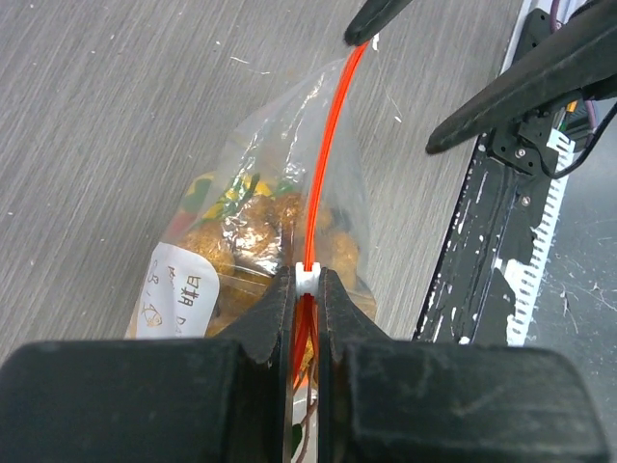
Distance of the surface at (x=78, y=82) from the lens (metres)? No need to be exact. 0.32m
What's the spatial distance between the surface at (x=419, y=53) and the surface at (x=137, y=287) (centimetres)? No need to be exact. 37cm
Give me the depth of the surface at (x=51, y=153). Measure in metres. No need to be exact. 0.31m
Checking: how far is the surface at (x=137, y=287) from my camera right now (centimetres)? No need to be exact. 32cm
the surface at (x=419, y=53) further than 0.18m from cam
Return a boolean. true
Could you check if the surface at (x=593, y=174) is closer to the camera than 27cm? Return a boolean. false
